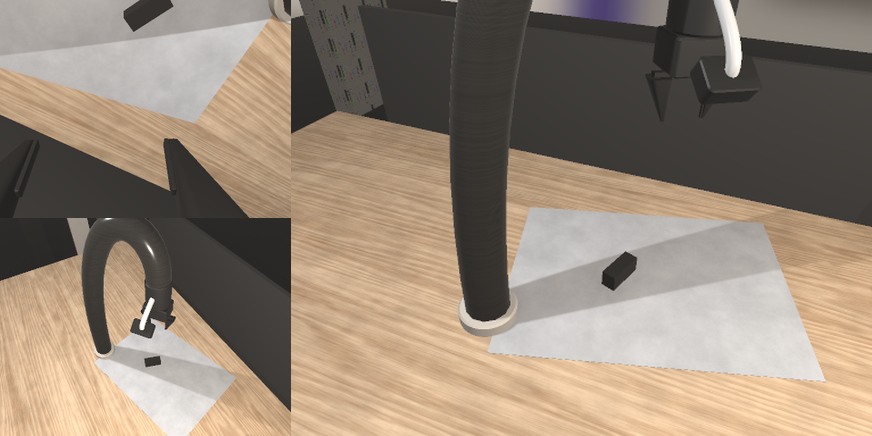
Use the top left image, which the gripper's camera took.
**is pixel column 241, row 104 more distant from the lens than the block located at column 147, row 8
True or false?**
True.

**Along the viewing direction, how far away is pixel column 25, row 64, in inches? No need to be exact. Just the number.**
16

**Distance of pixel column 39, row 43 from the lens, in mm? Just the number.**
384

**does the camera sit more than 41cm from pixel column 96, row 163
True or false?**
True.

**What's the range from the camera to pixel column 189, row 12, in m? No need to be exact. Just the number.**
0.37

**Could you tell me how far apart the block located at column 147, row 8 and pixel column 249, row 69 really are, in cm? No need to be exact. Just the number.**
22

